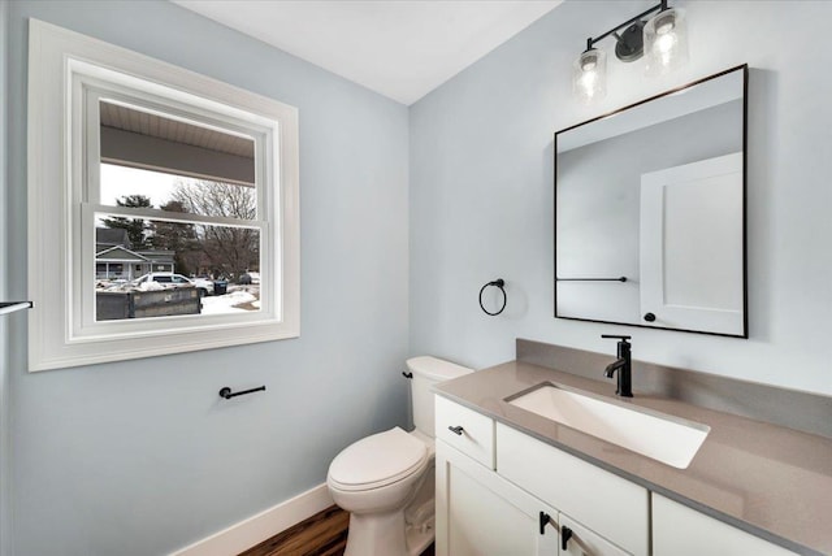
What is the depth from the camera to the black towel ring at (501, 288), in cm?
157.8
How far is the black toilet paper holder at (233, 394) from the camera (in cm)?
145.3
